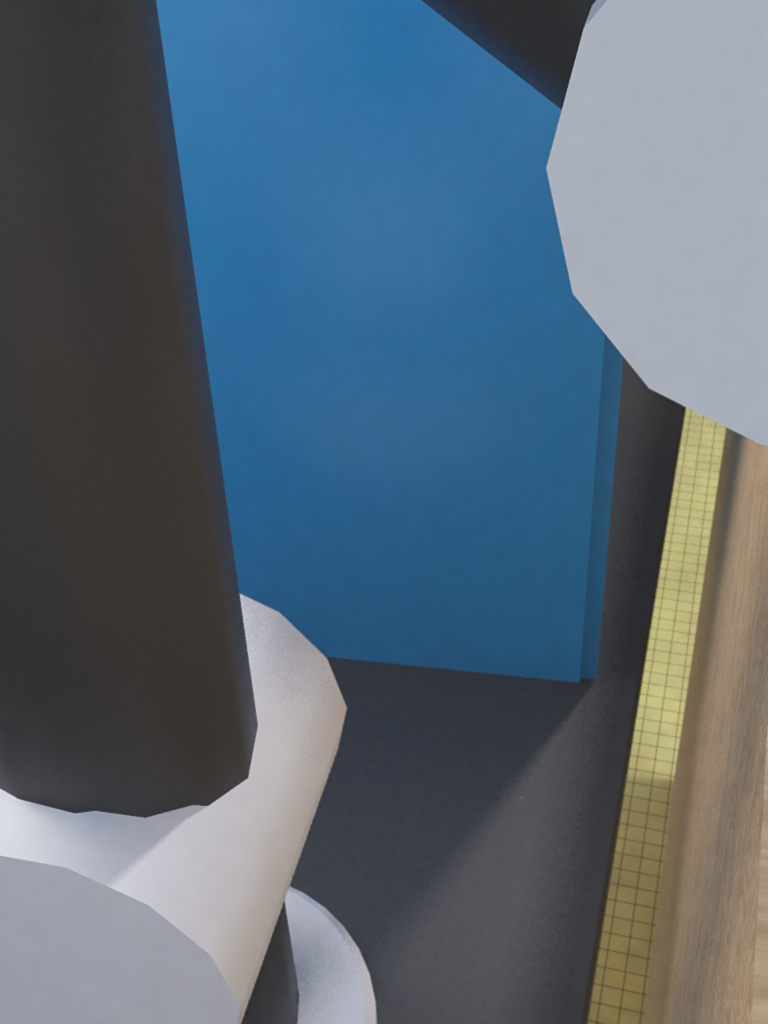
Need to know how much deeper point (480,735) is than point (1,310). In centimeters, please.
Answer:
about 38.5cm
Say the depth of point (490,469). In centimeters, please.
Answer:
about 58.6cm
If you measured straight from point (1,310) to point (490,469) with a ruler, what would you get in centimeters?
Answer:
about 35.9cm
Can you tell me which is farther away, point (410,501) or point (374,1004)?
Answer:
point (410,501)
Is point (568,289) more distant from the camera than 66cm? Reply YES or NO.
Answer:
NO
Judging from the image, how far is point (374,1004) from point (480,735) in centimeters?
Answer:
about 17.4cm
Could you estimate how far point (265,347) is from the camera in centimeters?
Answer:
about 56.7cm
